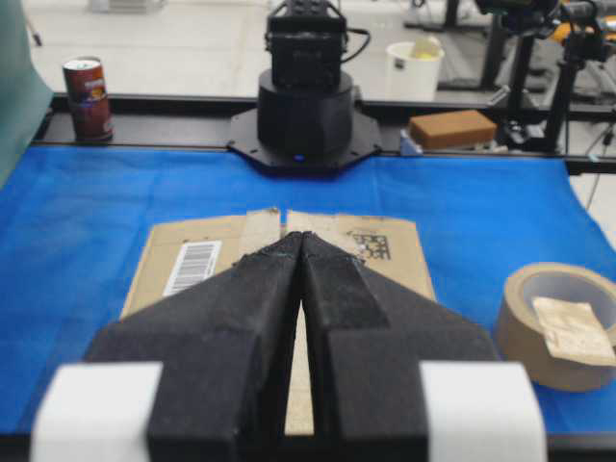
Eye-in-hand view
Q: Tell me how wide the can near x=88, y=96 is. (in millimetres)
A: Maybe 54 millimetres.
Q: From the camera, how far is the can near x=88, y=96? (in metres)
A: Roughly 0.836 metres.
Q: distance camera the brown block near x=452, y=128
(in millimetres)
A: 853 millimetres or so.
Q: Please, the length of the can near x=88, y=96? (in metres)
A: 0.122 metres end to end.
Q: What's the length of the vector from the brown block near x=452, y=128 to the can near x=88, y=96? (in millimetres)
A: It's about 504 millimetres.
